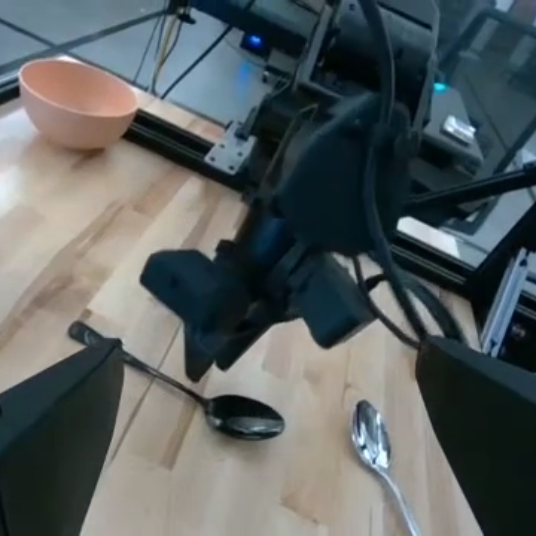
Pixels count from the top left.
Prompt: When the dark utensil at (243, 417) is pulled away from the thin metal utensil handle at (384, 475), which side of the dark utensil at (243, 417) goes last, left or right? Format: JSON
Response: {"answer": "right"}

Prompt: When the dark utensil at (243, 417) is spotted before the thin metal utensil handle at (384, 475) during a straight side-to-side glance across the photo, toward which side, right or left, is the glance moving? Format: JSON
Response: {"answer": "right"}

